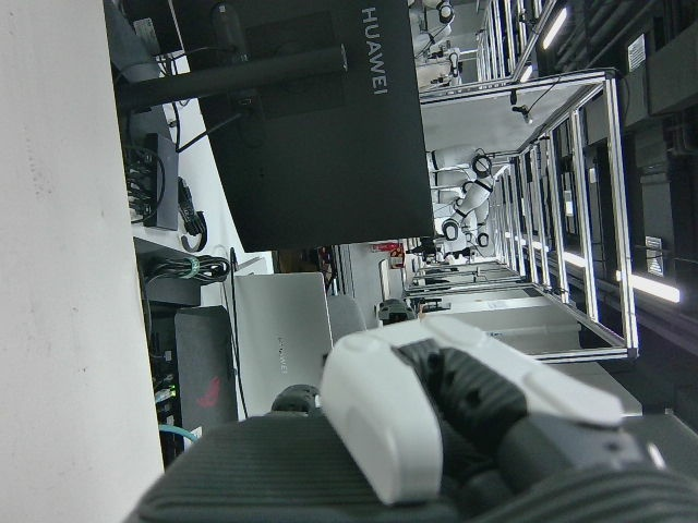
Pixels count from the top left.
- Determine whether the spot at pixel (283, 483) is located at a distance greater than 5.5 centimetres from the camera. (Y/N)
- Y
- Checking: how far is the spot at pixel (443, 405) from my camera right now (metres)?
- 0.097 metres
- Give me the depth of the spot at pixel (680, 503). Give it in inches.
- 2.5 inches
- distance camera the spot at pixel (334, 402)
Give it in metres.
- 0.097 metres
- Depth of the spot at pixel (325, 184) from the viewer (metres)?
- 0.772 metres
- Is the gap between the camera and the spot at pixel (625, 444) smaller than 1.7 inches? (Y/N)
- N
